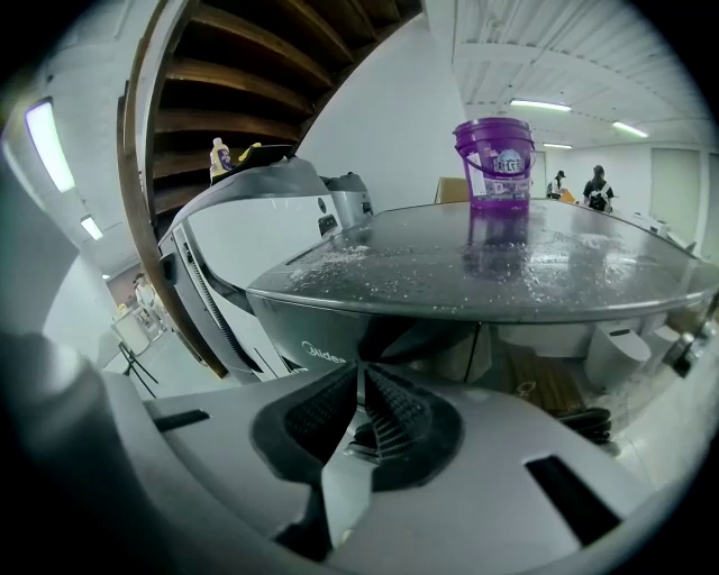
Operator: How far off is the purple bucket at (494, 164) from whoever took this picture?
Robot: 22.5 cm
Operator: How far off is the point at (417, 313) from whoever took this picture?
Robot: 9.2 cm
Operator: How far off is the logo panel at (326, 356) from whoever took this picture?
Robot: 12.8 cm
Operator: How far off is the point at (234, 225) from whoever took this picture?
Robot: 32.8 cm
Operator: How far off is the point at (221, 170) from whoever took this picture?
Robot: 44.6 cm
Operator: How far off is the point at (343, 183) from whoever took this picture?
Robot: 98.9 cm
